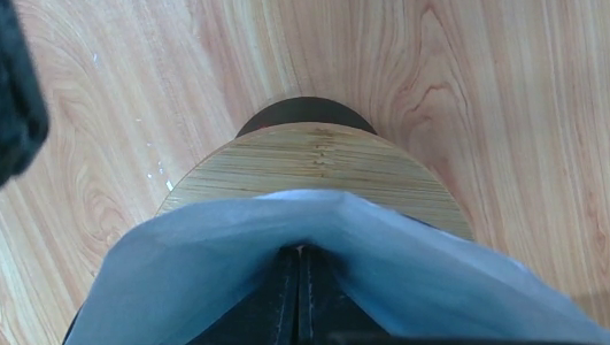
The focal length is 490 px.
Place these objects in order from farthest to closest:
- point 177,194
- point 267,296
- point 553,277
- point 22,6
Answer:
point 553,277
point 22,6
point 177,194
point 267,296

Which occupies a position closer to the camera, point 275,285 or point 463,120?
point 275,285

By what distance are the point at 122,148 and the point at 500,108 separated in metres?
0.211

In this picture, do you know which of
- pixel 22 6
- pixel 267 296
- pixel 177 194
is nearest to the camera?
pixel 267 296

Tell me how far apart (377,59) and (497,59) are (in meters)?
0.063

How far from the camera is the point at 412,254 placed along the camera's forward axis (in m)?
0.096

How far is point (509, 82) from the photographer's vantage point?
0.875 feet

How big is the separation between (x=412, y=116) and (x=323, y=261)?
17.2 centimetres

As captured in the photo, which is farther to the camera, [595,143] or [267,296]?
[595,143]

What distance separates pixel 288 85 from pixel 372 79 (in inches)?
1.77

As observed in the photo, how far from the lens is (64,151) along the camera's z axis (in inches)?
10.99

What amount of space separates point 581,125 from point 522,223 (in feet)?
0.205

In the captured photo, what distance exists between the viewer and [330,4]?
10.17 inches

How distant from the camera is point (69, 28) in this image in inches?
10.34

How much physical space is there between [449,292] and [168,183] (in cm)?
22.0

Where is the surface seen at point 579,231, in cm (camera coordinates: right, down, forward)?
(16.0, 3.5, 28.7)

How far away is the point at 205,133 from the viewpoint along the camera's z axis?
27.6cm

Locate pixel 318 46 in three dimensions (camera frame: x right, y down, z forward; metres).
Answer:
(0.007, -0.066, 0.263)

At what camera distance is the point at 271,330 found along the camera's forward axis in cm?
8.1

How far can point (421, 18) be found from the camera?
260 millimetres

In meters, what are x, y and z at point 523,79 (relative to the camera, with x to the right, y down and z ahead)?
(0.116, -0.049, 0.266)

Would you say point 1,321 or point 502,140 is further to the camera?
point 1,321

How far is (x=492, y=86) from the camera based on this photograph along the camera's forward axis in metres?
0.268
